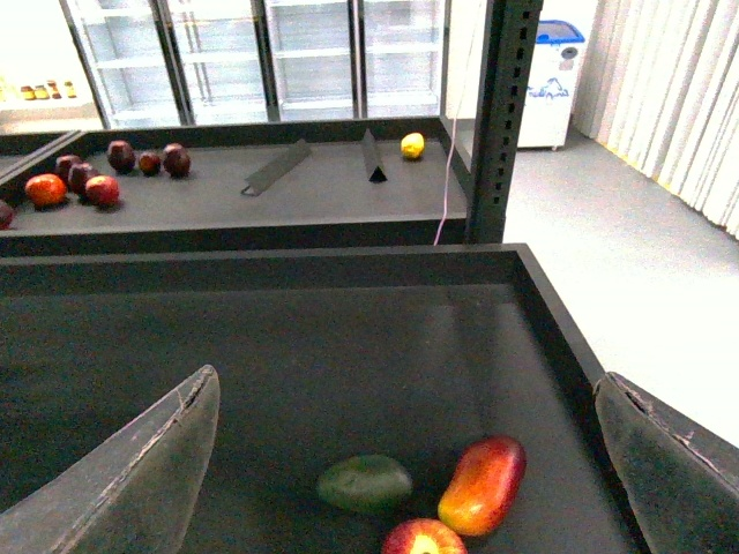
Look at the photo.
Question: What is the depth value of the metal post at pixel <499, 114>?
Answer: As far as I can tell, the metal post at pixel <499, 114> is 28.0 inches from the camera.

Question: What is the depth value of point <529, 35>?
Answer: As far as I can tell, point <529, 35> is 25.4 inches from the camera.

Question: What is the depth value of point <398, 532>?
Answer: As far as I can tell, point <398, 532> is 16.2 inches from the camera.

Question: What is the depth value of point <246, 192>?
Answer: As far as I can tell, point <246, 192> is 46.3 inches from the camera.

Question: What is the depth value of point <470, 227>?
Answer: As far as I can tell, point <470, 227> is 33.2 inches from the camera.

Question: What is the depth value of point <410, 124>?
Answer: As far as I can tell, point <410, 124> is 59.0 inches from the camera.

